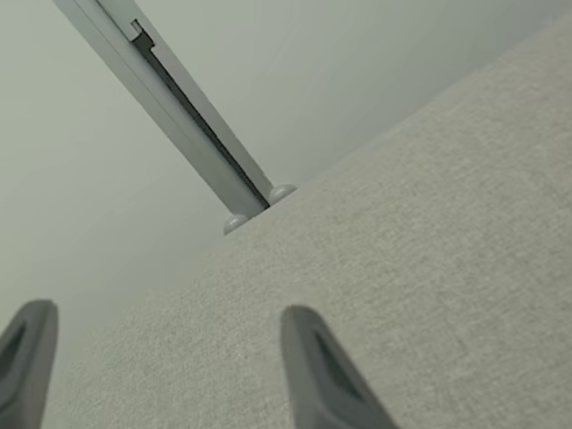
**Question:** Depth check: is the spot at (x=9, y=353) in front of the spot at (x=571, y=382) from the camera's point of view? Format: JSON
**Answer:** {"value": true}

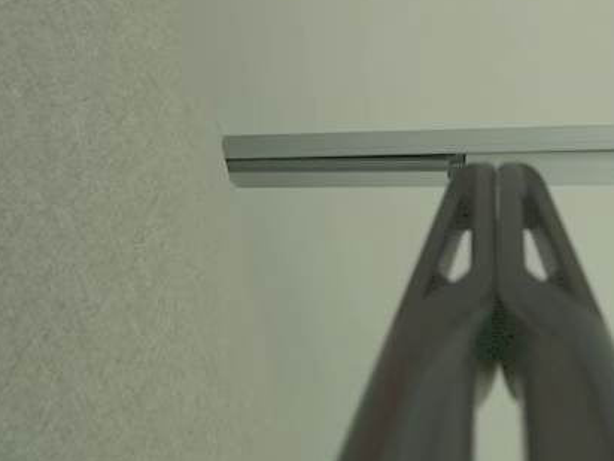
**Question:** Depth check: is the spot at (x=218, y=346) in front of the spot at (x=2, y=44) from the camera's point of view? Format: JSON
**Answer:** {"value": false}

